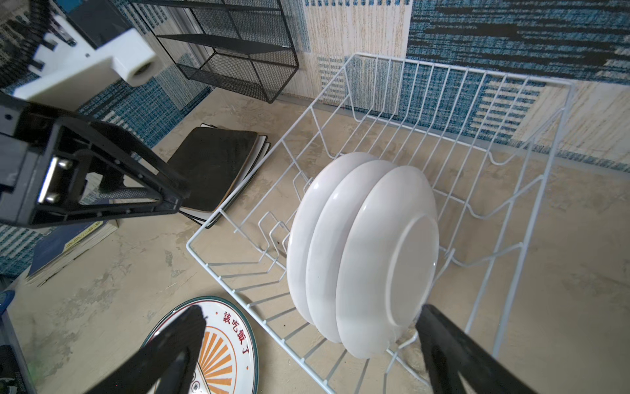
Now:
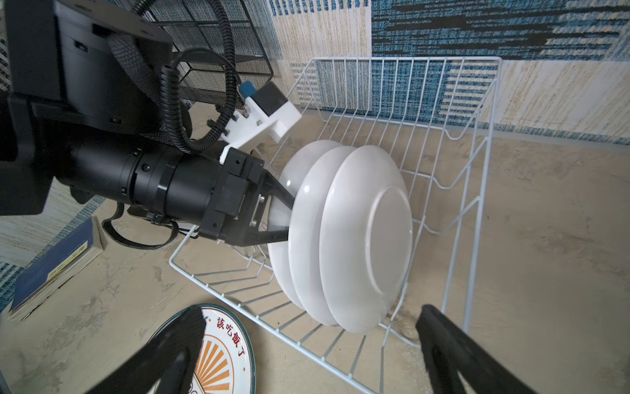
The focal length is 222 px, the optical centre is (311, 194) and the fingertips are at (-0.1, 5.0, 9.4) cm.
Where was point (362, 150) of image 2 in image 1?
[399, 171]
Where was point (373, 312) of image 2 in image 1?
[382, 337]
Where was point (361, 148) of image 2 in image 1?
[398, 168]
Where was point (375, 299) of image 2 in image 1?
[387, 326]
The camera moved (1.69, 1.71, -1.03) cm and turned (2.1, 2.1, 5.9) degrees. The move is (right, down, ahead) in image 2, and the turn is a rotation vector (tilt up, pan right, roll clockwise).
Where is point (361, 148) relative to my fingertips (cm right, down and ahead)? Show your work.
Same point in image 1: (398, 168)
Lens distortion: small, but non-square pixels can throw off triangulation
Depth by eye ≈ 23.7 cm
Right of the camera ≈ 5.3 cm
Down from the camera ≈ -4.6 cm
Offset = (right, down, depth) - fingertips = (5.3, -4.6, 23.7) - (-0.1, 5.0, 9.4) = (5.4, -9.6, 14.3) cm
Would the fingertips close on that exact spot? no
